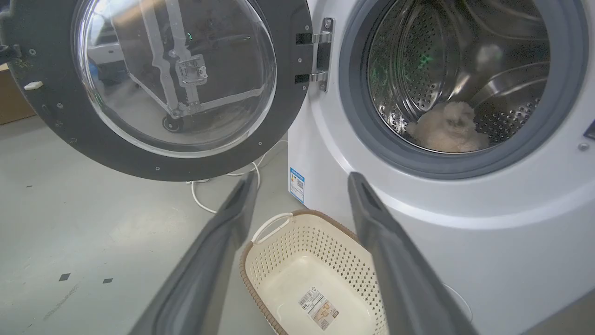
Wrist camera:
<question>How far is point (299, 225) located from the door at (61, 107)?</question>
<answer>The distance is about 0.494 m.</answer>
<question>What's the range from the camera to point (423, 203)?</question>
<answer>Close to 0.417 m.</answer>
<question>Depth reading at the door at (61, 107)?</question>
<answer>0.320 m or so.</answer>
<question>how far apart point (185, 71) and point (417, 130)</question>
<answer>approx 0.572 m</answer>
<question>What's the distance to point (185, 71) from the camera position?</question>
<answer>Around 0.327 m.</answer>
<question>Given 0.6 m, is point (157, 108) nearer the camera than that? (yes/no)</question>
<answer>yes</answer>
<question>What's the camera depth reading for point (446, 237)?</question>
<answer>Roughly 0.387 m.</answer>
